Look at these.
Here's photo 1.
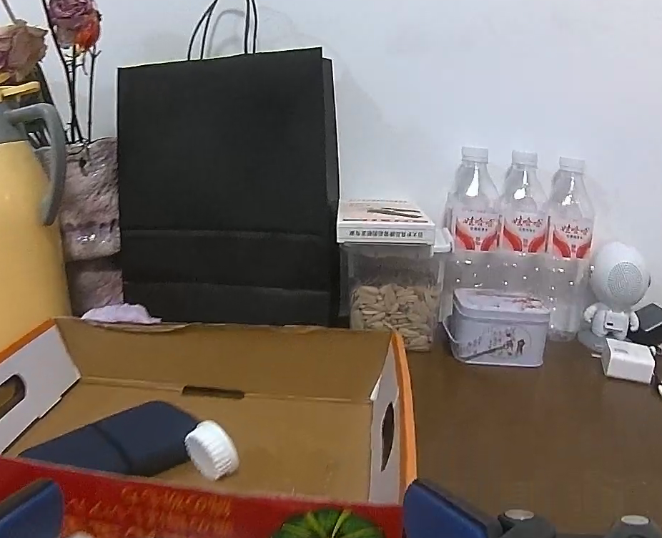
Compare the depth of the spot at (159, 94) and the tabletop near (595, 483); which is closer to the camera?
the tabletop near (595, 483)

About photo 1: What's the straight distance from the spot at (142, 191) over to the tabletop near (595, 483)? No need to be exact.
547 mm

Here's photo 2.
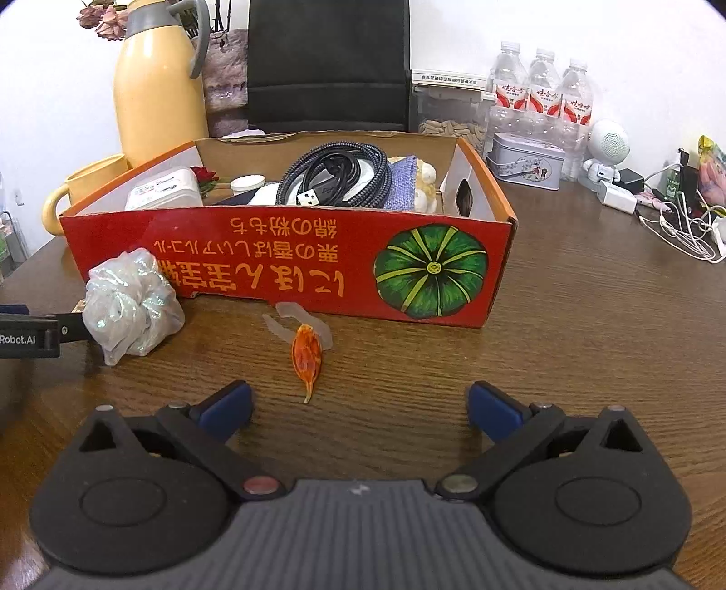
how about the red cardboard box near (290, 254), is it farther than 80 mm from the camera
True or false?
true

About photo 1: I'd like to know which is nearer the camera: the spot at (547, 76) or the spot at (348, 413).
the spot at (348, 413)

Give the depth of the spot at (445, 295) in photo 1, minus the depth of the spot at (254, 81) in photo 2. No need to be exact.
179 mm

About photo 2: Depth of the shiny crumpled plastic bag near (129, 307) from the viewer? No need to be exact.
150 mm

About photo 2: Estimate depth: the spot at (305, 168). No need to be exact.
252 mm

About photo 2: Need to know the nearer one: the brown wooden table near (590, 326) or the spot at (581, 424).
the spot at (581, 424)

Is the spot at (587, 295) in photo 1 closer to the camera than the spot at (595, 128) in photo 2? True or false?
false

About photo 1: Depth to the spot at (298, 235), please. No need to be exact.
572 mm

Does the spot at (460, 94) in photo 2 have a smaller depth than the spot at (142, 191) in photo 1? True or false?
true

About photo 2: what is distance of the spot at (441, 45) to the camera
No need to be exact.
436 mm

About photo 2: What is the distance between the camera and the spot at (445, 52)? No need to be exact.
443 mm

